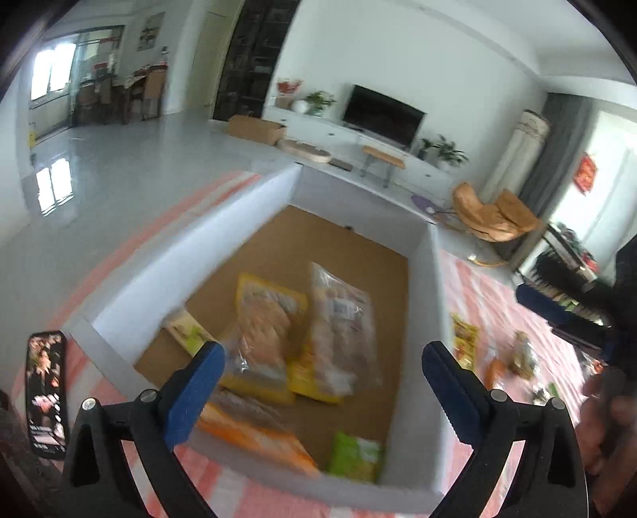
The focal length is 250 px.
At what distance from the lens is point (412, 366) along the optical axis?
0.859ft

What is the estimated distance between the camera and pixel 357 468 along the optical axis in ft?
0.60

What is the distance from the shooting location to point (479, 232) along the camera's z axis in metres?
1.60

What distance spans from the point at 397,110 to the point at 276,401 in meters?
2.89

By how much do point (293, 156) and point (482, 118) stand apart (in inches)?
87.55

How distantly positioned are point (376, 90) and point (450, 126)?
92.4 cm

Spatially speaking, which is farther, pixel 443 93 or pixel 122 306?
pixel 443 93

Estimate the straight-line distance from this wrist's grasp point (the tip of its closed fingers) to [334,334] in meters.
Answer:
0.15

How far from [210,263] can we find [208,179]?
1608 millimetres

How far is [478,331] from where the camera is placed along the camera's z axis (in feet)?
1.29

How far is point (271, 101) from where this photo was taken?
233.9 cm

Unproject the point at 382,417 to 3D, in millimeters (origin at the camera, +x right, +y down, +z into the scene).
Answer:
(67, 157, 234)

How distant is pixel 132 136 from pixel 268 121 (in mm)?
1664

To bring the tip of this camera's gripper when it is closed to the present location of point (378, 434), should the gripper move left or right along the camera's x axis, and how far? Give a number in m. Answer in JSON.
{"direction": "right", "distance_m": 0.061}

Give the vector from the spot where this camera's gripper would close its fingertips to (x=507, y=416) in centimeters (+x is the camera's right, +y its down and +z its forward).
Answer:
(5.7, 0.8, -8.1)

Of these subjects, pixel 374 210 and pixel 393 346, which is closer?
pixel 393 346

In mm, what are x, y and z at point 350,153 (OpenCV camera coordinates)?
(326, -1341, 2465)

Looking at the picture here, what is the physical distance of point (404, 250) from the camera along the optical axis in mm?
478

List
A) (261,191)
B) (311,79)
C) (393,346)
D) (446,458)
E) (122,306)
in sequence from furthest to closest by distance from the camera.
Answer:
(311,79) → (261,191) → (393,346) → (122,306) → (446,458)

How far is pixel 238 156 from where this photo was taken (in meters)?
1.98

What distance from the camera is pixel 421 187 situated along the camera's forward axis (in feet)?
8.06

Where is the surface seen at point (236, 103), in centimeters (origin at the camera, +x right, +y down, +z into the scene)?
(-104.8, -212.6, 237.5)

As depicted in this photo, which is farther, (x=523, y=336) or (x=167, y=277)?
(x=523, y=336)

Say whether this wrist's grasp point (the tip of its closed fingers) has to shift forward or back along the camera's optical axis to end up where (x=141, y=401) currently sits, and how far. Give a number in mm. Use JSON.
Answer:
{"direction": "back", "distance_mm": 73}

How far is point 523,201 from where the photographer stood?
1892 mm

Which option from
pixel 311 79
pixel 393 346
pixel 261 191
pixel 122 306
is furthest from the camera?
pixel 311 79

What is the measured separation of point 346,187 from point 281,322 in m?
0.30
